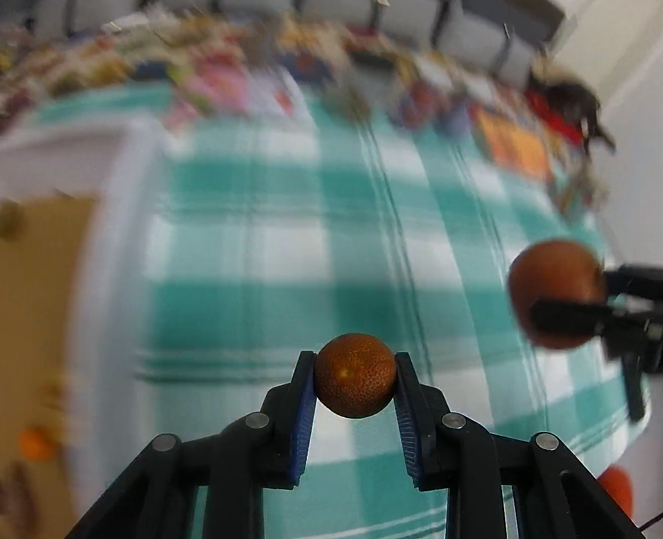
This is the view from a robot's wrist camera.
> Depth reading at the spot at pixel (x=209, y=417)? A rough figure will do. Spell it out.
two hundred thirty-three millimetres
> For this image, determine the depth of the spot at pixel (x=371, y=504). A rough figure will do. Spell it out.
two hundred twenty-five millimetres
> Can you tell if the spot at pixel (x=280, y=248) is closer to the camera than the spot at pixel (x=398, y=207)?
yes
> Please report the distance between the lens and the spot at pixel (x=290, y=365). A rough figure will do. Spell it out.
two hundred seventy-five millimetres
> If you measured straight from the spot at pixel (x=469, y=432) to the spot at pixel (x=396, y=39) with a ruler, what would you get? A rough figure will do. Spell it out.
one thousand three hundred seventy-five millimetres
